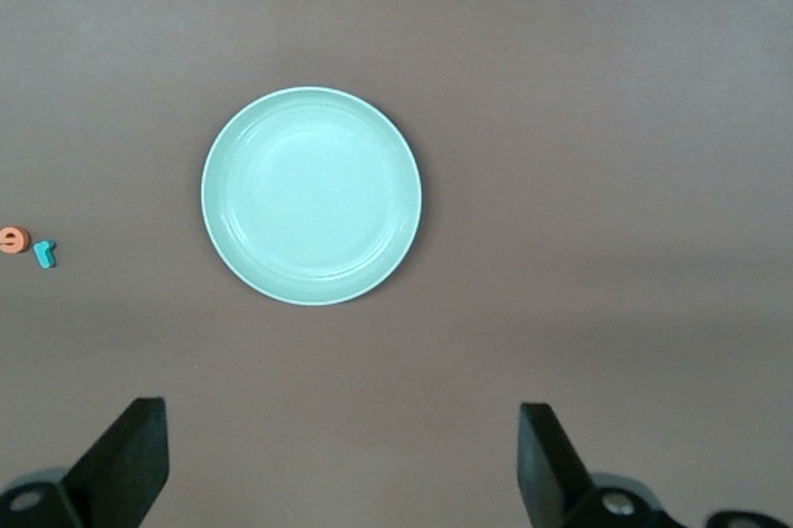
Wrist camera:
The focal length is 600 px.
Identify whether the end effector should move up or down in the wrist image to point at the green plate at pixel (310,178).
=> up
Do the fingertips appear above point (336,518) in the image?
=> yes
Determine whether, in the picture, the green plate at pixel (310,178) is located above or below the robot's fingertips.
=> above
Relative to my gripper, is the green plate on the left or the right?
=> left
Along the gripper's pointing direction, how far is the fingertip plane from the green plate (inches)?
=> 15.7
